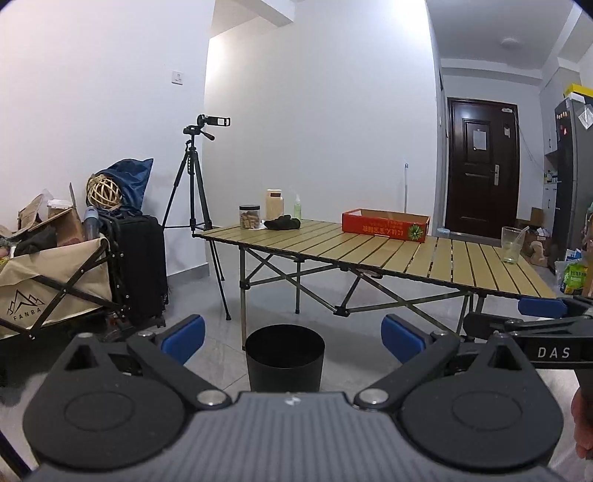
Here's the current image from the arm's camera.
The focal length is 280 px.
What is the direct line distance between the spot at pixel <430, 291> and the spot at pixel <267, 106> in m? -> Approximately 2.318 m
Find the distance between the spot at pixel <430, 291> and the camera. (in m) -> Approximately 1.678 m
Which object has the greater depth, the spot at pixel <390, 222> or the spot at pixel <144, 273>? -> The spot at pixel <144, 273>
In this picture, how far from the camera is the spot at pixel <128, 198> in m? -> Approximately 1.162 m
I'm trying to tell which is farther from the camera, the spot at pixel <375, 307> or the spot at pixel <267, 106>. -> The spot at pixel <267, 106>
